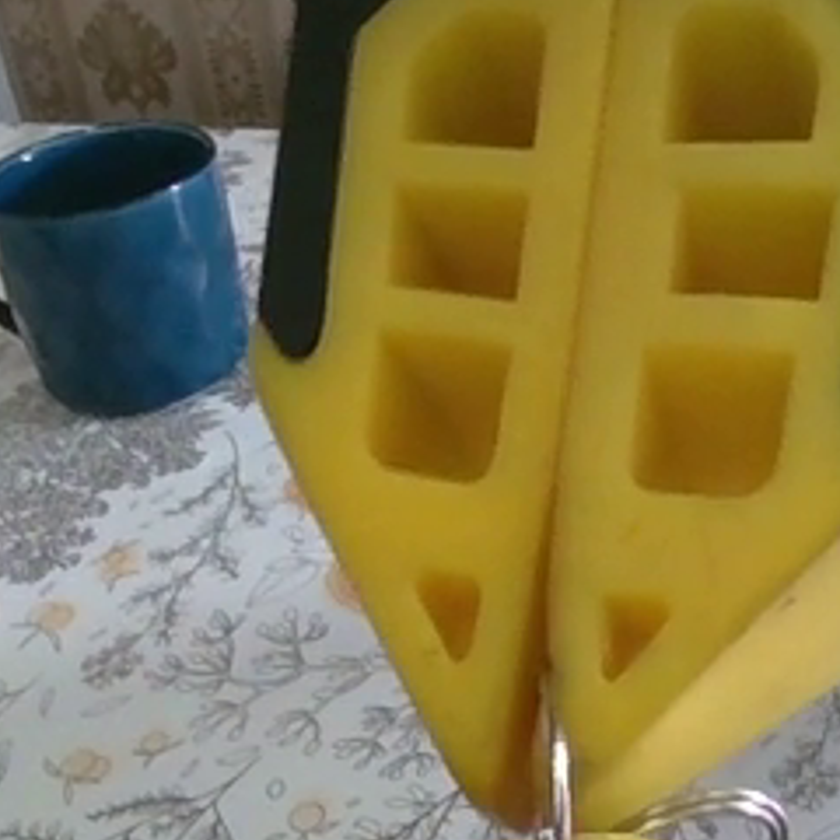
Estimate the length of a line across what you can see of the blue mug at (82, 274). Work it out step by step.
Physical span ≈ 11.3 cm
Edge pixels: (55, 137), (111, 415)
Apparent span = sqrt((111 - 55)^2 + (415 - 137)^2) = 284 px
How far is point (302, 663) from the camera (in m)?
0.394
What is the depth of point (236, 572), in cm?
43.2
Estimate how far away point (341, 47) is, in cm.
10.5
